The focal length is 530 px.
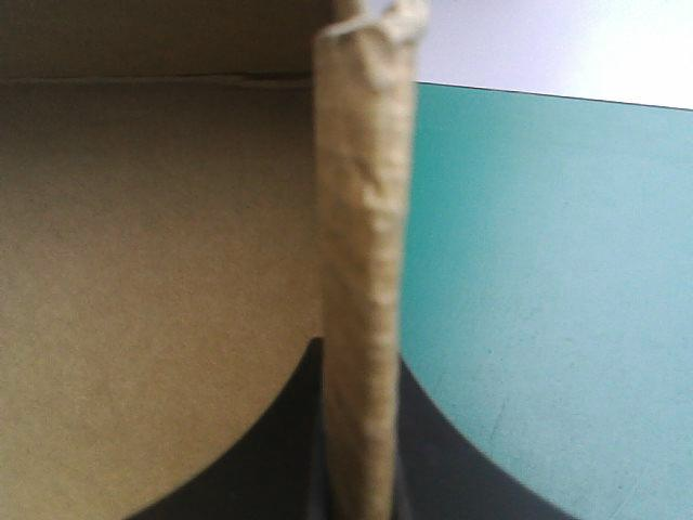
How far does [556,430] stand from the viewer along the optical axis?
35.6cm

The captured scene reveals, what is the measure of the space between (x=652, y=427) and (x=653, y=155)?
216mm

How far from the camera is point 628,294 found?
1.273 feet

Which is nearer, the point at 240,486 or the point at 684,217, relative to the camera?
the point at 240,486

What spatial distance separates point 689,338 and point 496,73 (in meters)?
0.29

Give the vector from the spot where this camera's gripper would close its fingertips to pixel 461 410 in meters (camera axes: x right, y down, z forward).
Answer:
(0.080, 0.091, 0.255)

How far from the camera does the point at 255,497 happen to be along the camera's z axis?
6.2 cm

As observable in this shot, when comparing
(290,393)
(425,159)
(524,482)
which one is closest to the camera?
(290,393)

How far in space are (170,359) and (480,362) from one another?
280mm

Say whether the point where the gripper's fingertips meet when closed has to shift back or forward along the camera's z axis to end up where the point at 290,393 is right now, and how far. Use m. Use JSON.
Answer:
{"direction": "back", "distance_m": 0.031}

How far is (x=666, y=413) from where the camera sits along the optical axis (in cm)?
34.5

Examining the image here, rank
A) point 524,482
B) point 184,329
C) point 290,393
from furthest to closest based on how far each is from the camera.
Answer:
point 524,482
point 184,329
point 290,393

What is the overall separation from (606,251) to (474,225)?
10.0 cm

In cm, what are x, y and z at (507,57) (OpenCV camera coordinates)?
(16.0, -17.5, 53.3)

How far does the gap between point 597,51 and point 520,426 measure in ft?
1.17

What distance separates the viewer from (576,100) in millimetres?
486

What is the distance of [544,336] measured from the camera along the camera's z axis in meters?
0.39

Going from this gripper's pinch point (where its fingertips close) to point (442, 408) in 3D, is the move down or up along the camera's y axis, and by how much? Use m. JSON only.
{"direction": "down", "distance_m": 0.091}

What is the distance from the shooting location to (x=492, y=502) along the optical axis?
0.06 metres

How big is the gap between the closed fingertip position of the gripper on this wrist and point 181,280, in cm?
6.5

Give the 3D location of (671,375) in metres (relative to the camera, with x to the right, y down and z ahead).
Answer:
(0.215, 0.092, 0.355)

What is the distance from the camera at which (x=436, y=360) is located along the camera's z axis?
0.40 meters

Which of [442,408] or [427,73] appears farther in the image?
[427,73]

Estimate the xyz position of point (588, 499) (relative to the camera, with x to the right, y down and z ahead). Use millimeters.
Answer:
(150, 164, 333)

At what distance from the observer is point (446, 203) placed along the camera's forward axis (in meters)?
0.46

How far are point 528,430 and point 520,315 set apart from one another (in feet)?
0.27

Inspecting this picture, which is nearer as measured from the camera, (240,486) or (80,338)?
(240,486)
